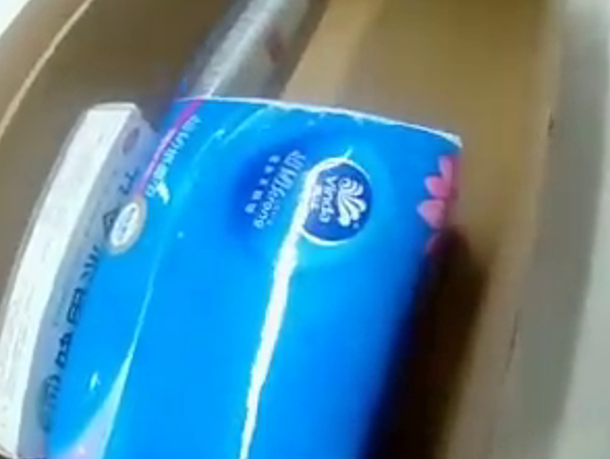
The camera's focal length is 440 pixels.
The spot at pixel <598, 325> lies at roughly thirteen centimetres from the camera.
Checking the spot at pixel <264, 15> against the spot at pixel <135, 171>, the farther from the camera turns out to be the spot at pixel <264, 15>.
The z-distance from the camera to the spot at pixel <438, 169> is ten centimetres.
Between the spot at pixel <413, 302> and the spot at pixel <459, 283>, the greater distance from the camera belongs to the spot at pixel <459, 283>.
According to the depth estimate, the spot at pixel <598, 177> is fifteen centimetres from the camera.
